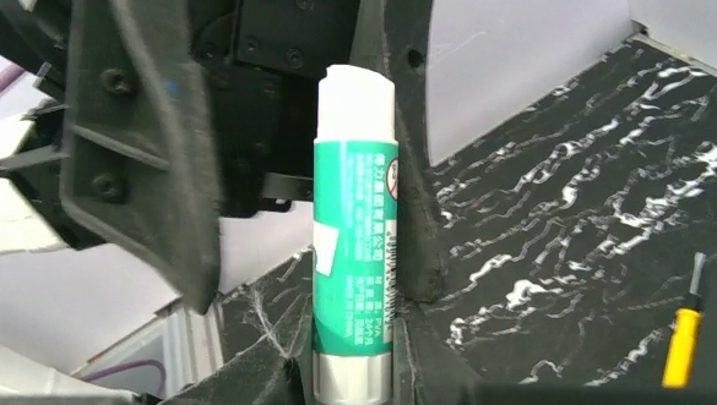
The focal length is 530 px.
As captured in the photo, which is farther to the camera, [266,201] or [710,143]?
[710,143]

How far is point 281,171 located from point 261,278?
23.59 inches

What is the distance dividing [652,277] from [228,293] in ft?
1.84

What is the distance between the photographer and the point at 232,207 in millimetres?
185

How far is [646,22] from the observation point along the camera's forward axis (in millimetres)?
746

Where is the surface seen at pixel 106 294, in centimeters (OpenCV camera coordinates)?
(-36.1, 13.3, 76.8)

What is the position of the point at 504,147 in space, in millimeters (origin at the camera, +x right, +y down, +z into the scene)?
(197, -73, 714)

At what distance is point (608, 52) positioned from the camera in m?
0.75

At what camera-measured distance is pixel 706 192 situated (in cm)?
53.0

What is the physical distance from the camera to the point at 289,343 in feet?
0.34

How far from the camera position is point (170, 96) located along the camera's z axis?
12.2 centimetres

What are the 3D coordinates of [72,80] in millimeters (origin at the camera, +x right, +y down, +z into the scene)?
(-76, -32, 148)

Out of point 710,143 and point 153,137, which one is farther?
point 710,143

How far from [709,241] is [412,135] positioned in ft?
1.55

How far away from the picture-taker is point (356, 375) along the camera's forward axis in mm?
115

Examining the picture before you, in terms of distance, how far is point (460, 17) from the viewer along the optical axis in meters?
0.70

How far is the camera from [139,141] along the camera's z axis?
14.6 cm

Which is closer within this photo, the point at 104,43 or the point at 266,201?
the point at 104,43

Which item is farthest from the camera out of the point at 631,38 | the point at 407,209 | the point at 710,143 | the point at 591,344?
the point at 631,38

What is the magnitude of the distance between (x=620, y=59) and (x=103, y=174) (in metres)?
0.74

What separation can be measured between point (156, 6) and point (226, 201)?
6.9 centimetres

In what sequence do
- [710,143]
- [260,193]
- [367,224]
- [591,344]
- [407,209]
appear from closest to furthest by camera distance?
[367,224]
[407,209]
[260,193]
[591,344]
[710,143]

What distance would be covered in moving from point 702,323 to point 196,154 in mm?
462
